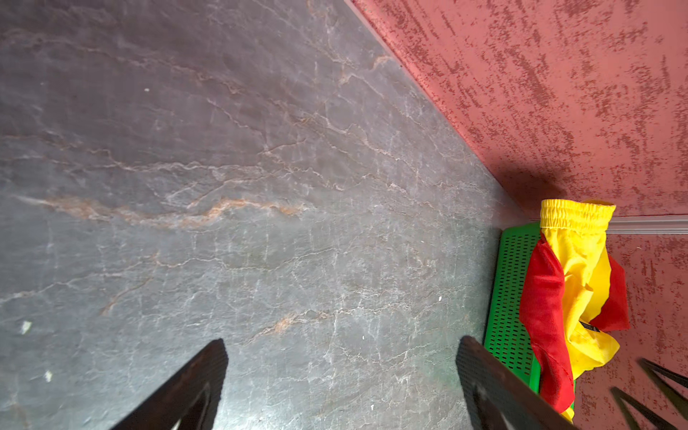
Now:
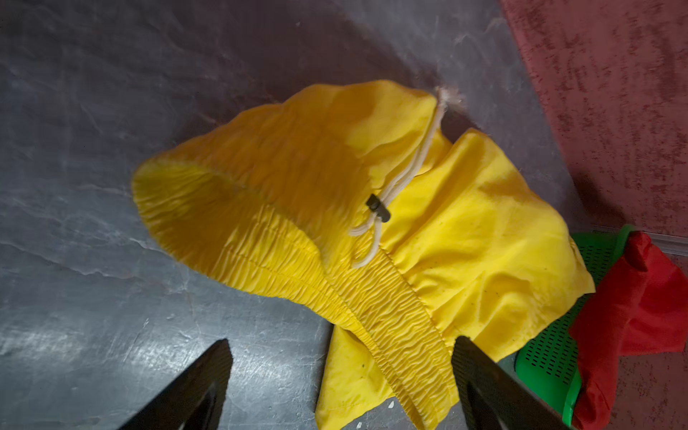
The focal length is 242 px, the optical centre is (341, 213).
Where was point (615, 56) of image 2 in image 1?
[491, 76]
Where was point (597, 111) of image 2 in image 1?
[496, 122]
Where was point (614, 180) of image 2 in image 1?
[533, 178]
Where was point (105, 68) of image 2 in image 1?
out of view
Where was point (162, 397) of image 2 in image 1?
on the gripper
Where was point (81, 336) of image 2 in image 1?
out of view
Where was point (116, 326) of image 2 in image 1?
out of view
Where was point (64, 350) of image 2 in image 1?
out of view
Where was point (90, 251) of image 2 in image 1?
out of view
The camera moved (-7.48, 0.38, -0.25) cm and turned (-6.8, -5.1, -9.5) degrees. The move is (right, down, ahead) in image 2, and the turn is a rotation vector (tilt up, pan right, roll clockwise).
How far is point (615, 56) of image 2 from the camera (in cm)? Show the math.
In image 1: (491, 76)
Lens distortion: small, but non-square pixels can throw off triangulation
Depth by eye ≈ 32.0 cm
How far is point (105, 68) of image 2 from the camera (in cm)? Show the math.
In image 1: out of view, so can't triangulate
Depth by eye ≈ 12.3 cm
